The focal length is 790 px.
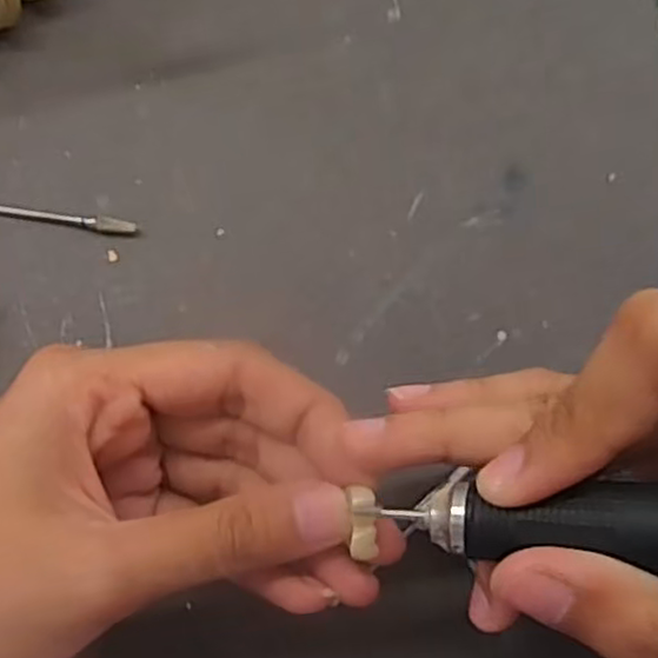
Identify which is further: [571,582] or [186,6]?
[186,6]

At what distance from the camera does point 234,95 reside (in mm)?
261

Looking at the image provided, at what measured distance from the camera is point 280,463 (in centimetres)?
19.1

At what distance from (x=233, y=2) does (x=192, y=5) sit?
0.013 m

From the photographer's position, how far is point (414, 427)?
17.7cm

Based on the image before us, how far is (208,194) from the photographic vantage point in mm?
251

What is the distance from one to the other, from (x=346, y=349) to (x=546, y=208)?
75 millimetres

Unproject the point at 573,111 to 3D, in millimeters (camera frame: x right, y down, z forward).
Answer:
(75, -66, 270)

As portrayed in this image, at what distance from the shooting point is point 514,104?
27.0 cm

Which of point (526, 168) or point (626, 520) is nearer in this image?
point (626, 520)

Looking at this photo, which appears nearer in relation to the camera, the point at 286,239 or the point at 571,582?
the point at 571,582

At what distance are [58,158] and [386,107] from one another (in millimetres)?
104

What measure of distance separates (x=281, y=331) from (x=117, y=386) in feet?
0.242

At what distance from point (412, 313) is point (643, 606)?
0.391 feet

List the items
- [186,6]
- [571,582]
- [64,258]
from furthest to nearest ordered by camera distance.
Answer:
[186,6] → [64,258] → [571,582]

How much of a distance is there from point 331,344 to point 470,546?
94 mm

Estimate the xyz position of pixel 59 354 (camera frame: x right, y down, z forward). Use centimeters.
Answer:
(-6.2, 0.6, 17.7)

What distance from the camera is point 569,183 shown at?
0.262 m

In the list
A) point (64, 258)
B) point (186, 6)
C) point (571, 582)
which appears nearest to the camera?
point (571, 582)

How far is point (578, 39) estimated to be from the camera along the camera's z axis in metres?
0.278

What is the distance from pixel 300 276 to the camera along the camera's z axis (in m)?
0.246

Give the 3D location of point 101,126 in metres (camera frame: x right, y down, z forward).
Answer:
(-0.072, -0.063, 0.255)

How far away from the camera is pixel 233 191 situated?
25.1 cm
